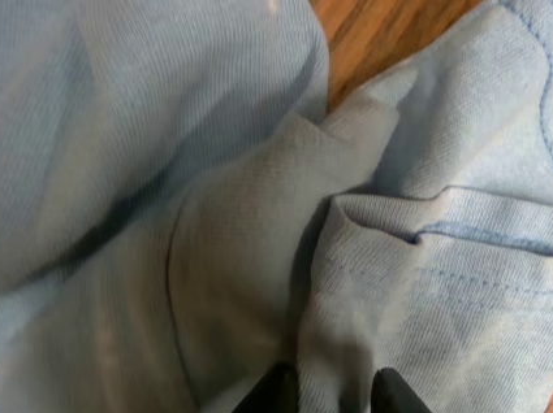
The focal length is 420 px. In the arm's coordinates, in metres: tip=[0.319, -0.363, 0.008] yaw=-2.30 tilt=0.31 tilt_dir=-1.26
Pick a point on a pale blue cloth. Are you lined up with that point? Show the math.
Pale blue cloth: at (151, 260)
Spot straight below the gripper: (333, 384)
Gap right in the image ≈ -0.037 m
Gap up in the image ≈ 0.029 m
Image right, in the arm's axes = (cos(yaw), sin(yaw)) = (cos(-2.30), sin(-2.30)) = (-0.666, -0.746)
Image up, in the arm's axes = (-sin(yaw), cos(yaw)) = (0.746, -0.666)
Move = gap right × image right + gap up × image up = -0.037 × (-0.666, -0.746) + 0.029 × (0.746, -0.666) = (0.046, 0.008) m
New position = tip + move = (0.319, -0.363) + (0.046, 0.008) = (0.365, -0.355) m
Length of the move = √(0.046² + 0.008²) = 0.047 m
Lined up (within 0.02 m)? 0.047 ≥ 0.02, so no
